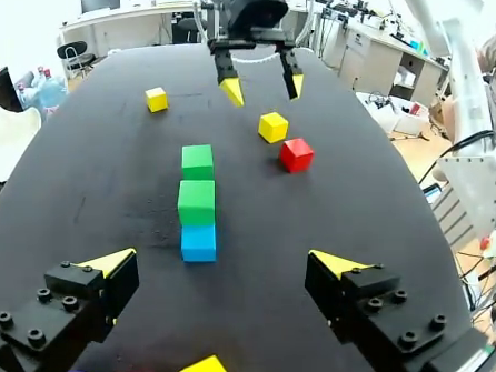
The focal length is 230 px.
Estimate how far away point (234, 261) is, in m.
0.216
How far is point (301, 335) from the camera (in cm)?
16.1
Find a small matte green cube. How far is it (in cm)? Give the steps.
Location: (196, 158)
Opposite edges: (181, 162), (211, 162)
Size in pixels = 211 - 181 = 30 px
True size ≈ 2.9 cm
Depth = focal length * true size / size in pixels = 230 * 2.9 / 30 = 22.2 cm
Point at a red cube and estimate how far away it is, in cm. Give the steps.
Location: (295, 154)
Opposite edges: (284, 165), (307, 145)
Size in pixels = sqrt((307 - 284)^2 + (165 - 145)^2) = 30 px
True size ≈ 3.9 cm
Depth = focal length * true size / size in pixels = 230 * 3.9 / 30 = 29.9 cm
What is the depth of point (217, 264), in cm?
21.3
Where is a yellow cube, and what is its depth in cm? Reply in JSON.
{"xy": [273, 129], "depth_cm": 32.0}
